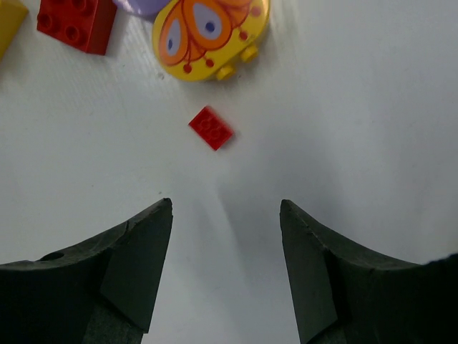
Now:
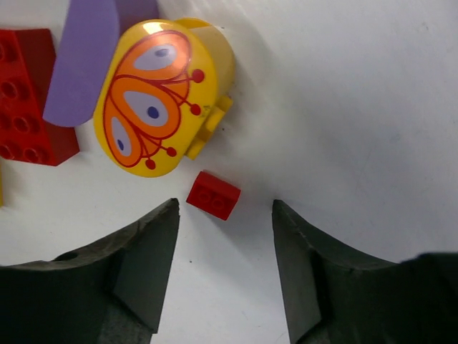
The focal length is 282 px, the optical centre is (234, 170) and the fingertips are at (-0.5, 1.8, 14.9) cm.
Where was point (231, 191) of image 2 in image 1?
[228, 128]
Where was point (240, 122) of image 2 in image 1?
[254, 74]
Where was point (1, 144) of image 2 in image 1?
[46, 13]
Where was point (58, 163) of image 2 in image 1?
[89, 52]
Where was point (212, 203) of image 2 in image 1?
[210, 132]
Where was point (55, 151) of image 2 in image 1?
[92, 40]
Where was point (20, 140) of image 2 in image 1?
[66, 16]
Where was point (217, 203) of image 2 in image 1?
[213, 133]
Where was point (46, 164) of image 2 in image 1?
[79, 48]
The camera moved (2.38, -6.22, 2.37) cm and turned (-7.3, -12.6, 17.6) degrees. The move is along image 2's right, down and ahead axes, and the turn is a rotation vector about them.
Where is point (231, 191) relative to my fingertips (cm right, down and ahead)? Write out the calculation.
Same point in image 1: (228, 128)
Lens distortion: small
Without the rotation = (228, 128) rotated by (7.3, 12.6, -17.6) degrees = (272, 84)
Disparity in y = 84 - 191 = -107 px
Pixels from centre = 84 - 170 = -86 px
Depth = (focal length * move down - pixels from centre * move ahead) / disparity = (282 * (-6.22) - (-86) * 2.37) / (-107) = (-1754.04 - (-203.82)) / (-107) = -1550.22 / (-107) = 14.5 cm
Right of the camera = (x - centre x) * depth / focal length = (231 - 234) * 14.5 / 282 = -0.2 cm
Down from the camera = (y - centre y) * depth / focal length = (191 - 170) * 14.5 / 282 = 1.1 cm
From the fingertips = (right, down, depth) - fingertips = (-0.2, 1.1, 14.5) - (-0.5, 1.8, 14.9) = (0.3, -0.7, -0.4) cm
Would closing now pinch that exact spot? yes
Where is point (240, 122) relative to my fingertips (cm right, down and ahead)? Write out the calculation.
Same point in image 1: (254, 74)
Lens distortion: small
Without the rotation = (254, 74) rotated by (7.3, 12.6, -17.6) degrees = (281, 17)
Disparity in y = 17 - 122 = -105 px
Pixels from centre = 17 - 170 = -153 px
Depth = (focal length * move down - pixels from centre * move ahead) / disparity = (282 * (-6.22) - (-153) * 2.37) / (-105) = (-1754.04 - (-362.61)) / (-105) = -1391.43 / (-105) = 13.3 cm
Right of the camera = (x - centre x) * depth / focal length = (240 - 234) * 13.3 / 282 = 0.3 cm
Down from the camera = (y - centre y) * depth / focal length = (122 - 170) * 13.3 / 282 = -2.3 cm
From the fingertips = (right, down, depth) - fingertips = (0.3, -2.3, 13.3) - (-0.5, 1.8, 14.9) = (0.8, -4.1, -1.6) cm
Would closing now pinch that exact spot? no
